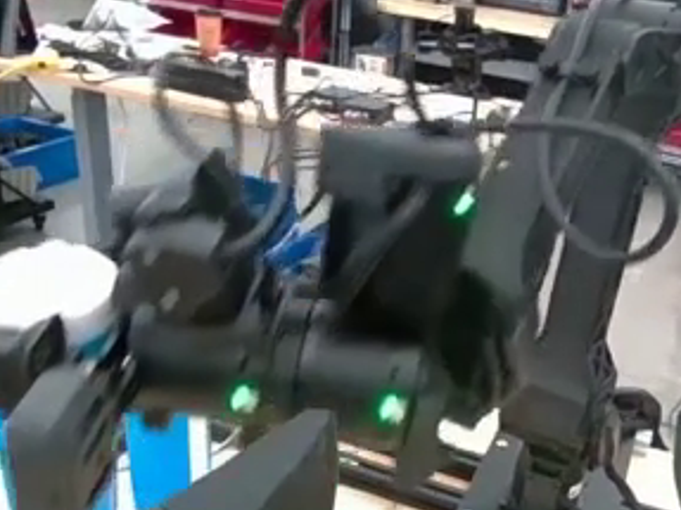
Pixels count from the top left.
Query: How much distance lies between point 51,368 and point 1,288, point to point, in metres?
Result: 0.043
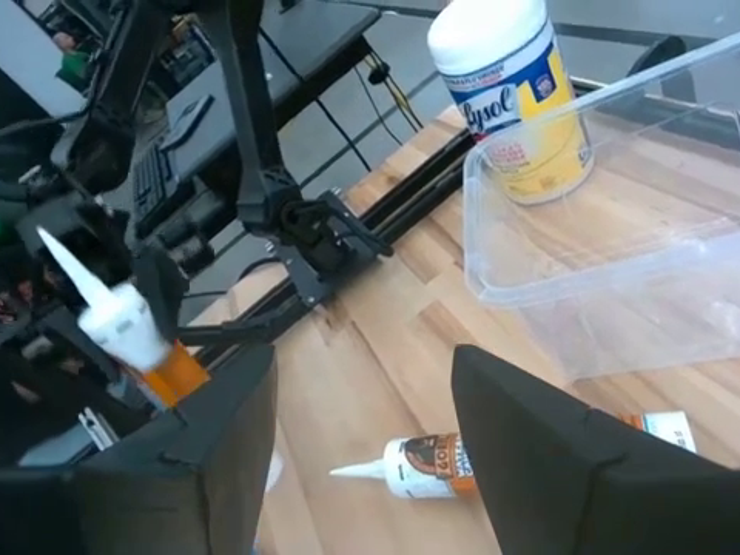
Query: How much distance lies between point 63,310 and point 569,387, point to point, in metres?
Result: 0.413
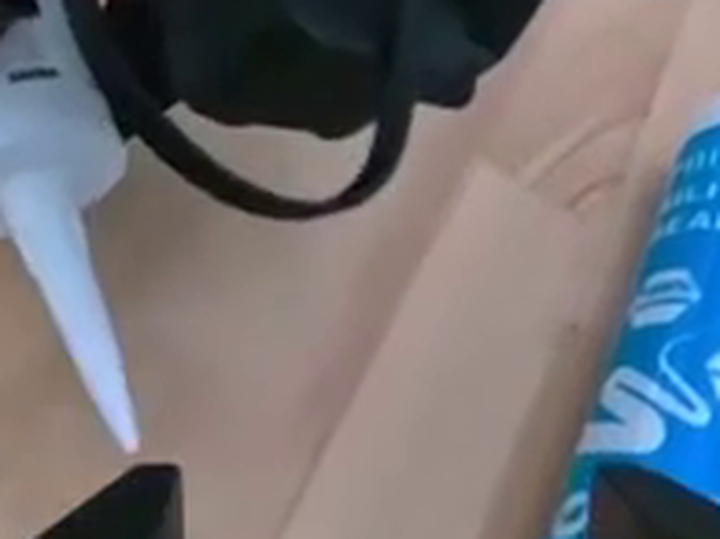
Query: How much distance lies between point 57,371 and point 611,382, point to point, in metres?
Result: 0.145
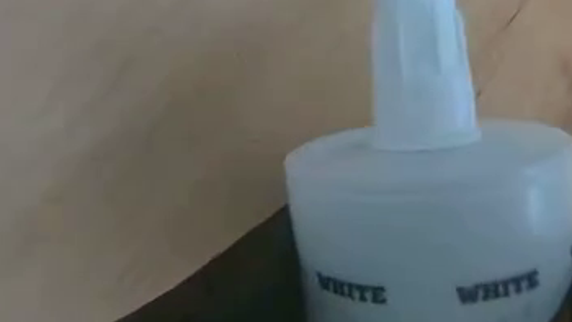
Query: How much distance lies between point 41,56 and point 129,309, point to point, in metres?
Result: 0.049
